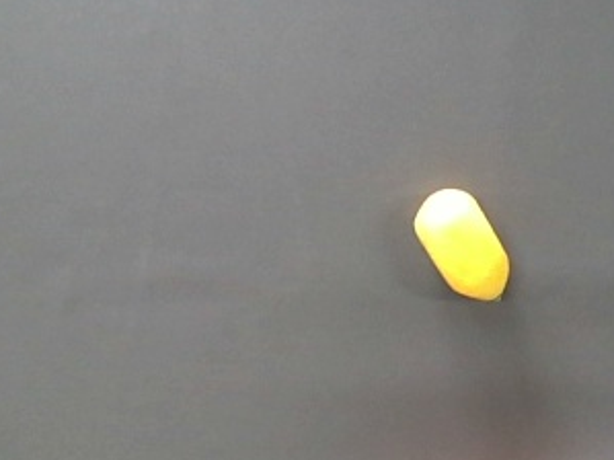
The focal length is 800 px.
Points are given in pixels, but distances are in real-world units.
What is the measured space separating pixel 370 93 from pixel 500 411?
259 mm

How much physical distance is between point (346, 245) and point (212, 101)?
0.459 feet

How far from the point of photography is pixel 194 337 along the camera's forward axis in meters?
0.60

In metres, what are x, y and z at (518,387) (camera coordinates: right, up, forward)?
(0.162, -0.120, 0.594)

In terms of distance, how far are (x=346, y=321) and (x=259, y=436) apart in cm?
11.4

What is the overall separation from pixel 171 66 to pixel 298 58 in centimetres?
9.0

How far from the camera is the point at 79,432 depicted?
0.62 metres

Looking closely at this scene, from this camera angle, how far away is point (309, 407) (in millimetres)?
607

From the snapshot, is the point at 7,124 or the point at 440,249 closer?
the point at 440,249

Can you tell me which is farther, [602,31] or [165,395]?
[165,395]

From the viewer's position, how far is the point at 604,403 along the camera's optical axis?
1.951ft

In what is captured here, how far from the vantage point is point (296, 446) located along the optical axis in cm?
61.2

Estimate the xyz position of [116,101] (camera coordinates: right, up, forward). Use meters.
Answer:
(-0.134, 0.090, 0.578)

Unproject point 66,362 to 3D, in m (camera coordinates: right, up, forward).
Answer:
(-0.183, -0.102, 0.610)

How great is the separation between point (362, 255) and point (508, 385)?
0.492 feet

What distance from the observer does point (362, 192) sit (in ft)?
1.90

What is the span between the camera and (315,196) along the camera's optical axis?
0.58 metres

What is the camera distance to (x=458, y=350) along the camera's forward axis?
1.952 ft

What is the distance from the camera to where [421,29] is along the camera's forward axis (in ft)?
1.84

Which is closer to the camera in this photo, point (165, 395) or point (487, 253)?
point (487, 253)

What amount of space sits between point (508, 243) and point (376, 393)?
0.494 feet
